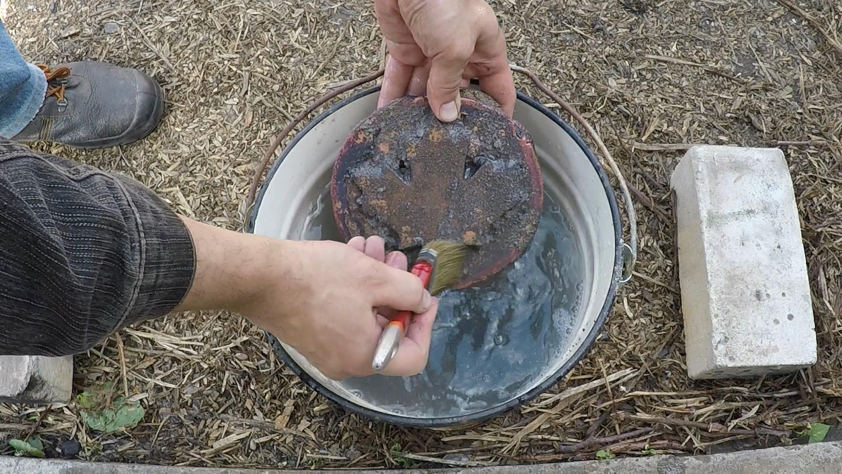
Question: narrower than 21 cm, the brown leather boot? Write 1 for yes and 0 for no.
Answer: 1

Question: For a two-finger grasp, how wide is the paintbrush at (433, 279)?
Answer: around 2.8 cm

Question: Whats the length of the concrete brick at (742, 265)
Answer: around 22.7 cm

